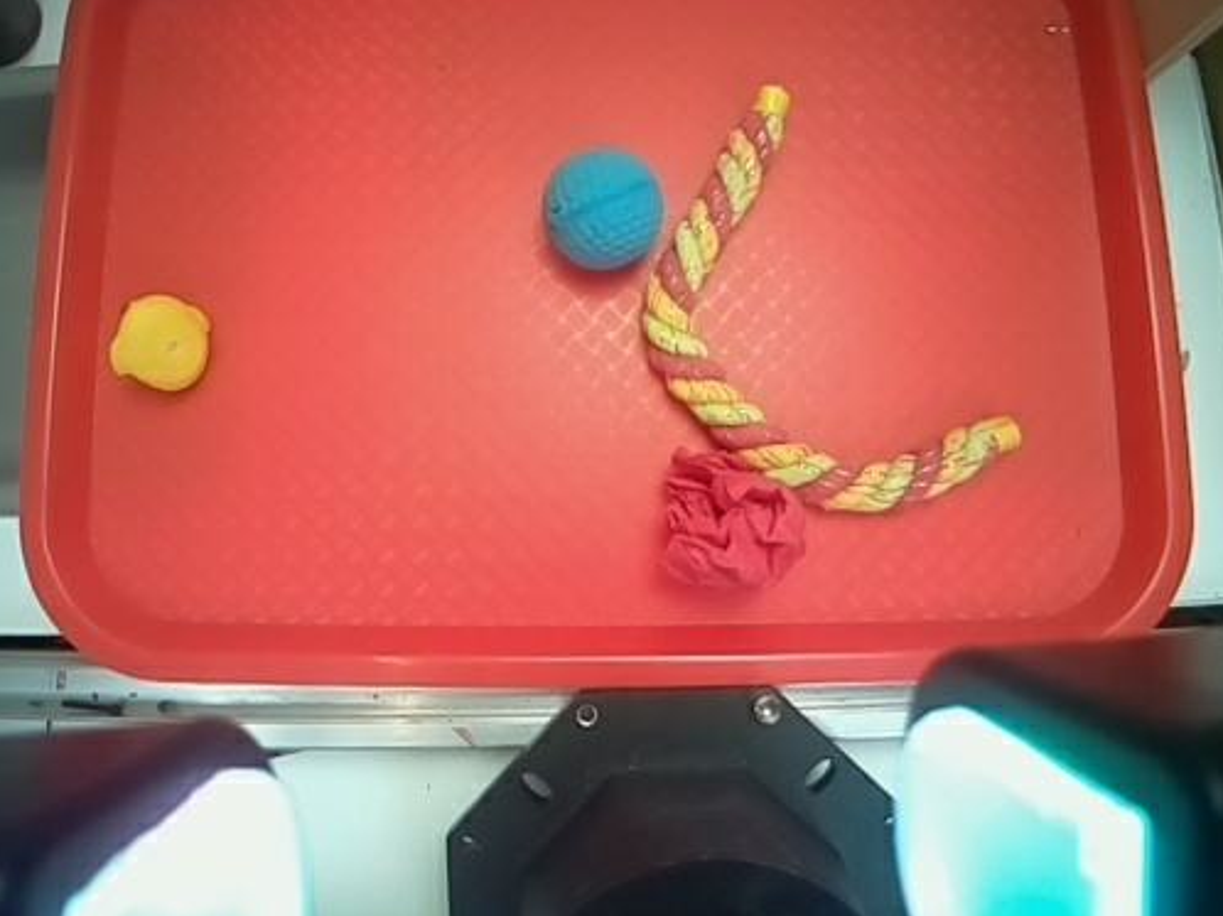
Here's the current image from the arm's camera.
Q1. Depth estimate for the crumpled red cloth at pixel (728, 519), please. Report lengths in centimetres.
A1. 24.9 centimetres

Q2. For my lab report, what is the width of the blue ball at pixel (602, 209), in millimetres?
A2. 39 millimetres

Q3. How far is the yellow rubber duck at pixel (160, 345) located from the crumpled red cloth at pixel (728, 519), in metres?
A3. 0.197 metres

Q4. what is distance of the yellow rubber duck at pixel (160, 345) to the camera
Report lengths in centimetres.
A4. 26.8 centimetres

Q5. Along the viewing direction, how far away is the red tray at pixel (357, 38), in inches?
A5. 11.6 inches

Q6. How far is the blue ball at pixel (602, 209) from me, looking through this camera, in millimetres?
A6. 257 millimetres

